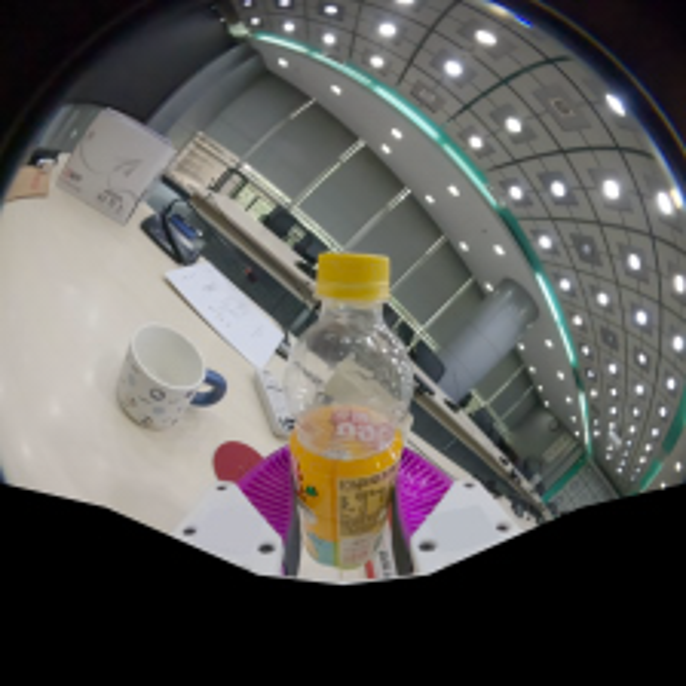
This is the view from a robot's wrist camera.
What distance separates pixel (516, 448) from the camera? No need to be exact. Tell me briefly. About 6.6 m.
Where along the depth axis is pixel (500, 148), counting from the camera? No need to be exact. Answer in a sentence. I'd say 1.8 m.
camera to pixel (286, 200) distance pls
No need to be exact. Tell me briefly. Close to 4.5 m.
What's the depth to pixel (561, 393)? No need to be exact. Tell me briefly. Roughly 5.2 m from the viewpoint.
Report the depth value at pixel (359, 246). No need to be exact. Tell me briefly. 5.2 m, roughly.
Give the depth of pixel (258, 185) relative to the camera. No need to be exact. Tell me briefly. Somewhere near 4.2 m.
